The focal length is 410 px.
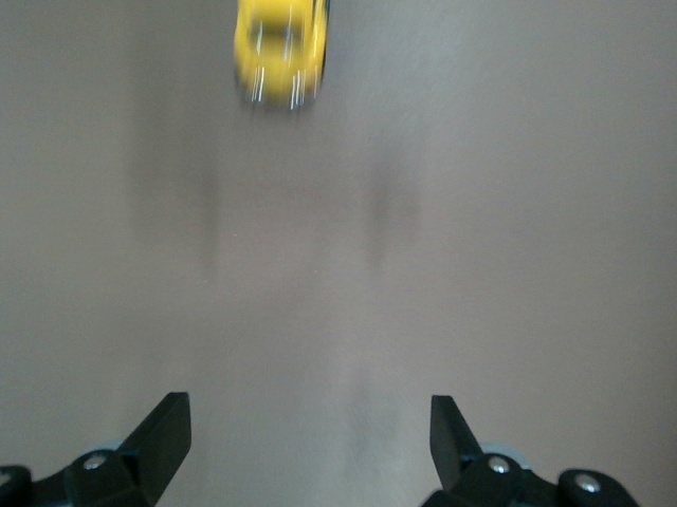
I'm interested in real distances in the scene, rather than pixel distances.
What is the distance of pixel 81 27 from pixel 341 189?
0.157 metres

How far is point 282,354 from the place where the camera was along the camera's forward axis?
0.231m

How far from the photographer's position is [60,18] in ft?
0.683

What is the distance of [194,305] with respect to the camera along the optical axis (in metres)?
0.226

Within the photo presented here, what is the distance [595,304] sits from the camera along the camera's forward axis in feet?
0.772

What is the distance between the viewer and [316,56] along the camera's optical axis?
0.620ft

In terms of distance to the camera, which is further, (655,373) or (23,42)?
(655,373)

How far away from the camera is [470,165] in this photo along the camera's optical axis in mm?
224

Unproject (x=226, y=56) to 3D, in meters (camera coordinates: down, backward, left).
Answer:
(-0.104, -0.213, 0.060)

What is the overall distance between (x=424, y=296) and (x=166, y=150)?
16.1cm

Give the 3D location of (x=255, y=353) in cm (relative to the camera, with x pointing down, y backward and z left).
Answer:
(5.5, -23.0, 4.8)

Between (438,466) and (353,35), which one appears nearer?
(438,466)

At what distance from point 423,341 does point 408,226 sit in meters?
0.066

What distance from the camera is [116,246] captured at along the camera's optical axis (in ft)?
0.725

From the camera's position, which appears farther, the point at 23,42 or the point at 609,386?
the point at 609,386

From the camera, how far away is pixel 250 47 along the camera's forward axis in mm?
187

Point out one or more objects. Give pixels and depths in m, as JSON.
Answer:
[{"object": "car", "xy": [280, 48], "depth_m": 0.186}]

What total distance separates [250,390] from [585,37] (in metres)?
0.269
